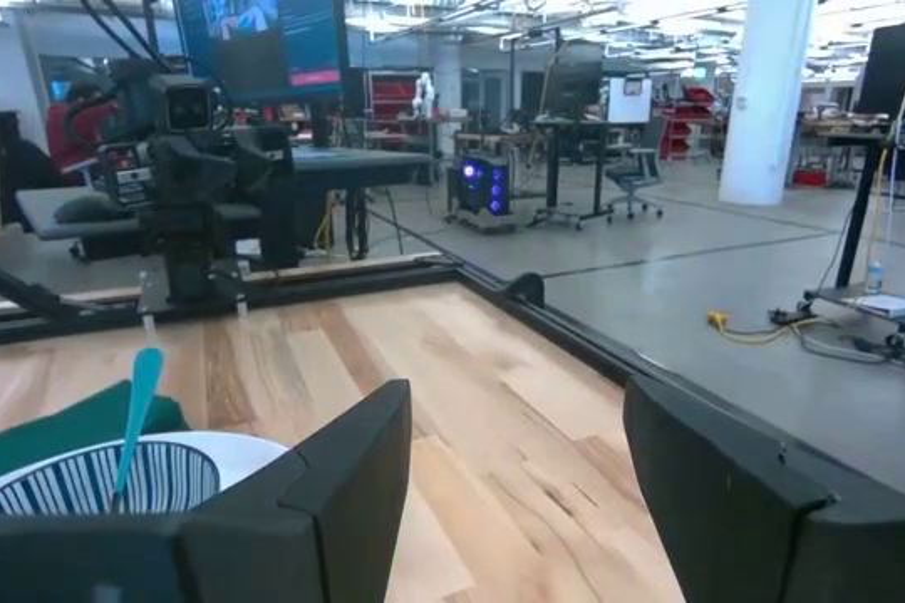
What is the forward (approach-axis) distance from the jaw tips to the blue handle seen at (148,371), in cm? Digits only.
21.1

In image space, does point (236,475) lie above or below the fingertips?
Below

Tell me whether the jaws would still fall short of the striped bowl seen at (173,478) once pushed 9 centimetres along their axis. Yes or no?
Yes

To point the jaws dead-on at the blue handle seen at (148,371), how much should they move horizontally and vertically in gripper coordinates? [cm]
left: 21.4 and down: 10.5

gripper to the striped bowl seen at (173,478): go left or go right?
left

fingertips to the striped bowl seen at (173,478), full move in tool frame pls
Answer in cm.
left: 18.2, down: 15.0 and forward: 16.3

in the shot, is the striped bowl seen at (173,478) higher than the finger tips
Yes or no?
No

